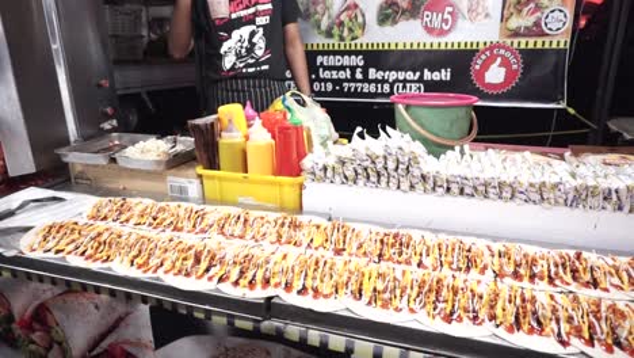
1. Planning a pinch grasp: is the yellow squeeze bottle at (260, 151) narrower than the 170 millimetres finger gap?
yes
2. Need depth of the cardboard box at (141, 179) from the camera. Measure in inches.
Depth: 74.7 inches.
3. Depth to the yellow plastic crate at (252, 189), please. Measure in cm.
Around 171.0 centimetres.
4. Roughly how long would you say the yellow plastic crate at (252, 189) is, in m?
Best guess, 0.295 metres.
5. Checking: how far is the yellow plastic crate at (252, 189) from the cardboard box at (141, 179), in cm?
It's about 43.5 centimetres.
